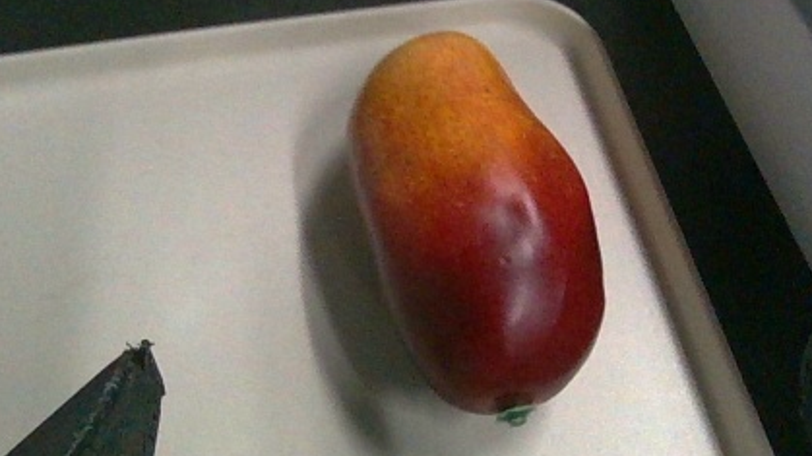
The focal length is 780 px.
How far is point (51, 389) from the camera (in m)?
0.23
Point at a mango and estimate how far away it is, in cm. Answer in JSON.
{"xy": [475, 222], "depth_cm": 18.6}
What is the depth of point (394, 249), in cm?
19.2
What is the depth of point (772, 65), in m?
0.24
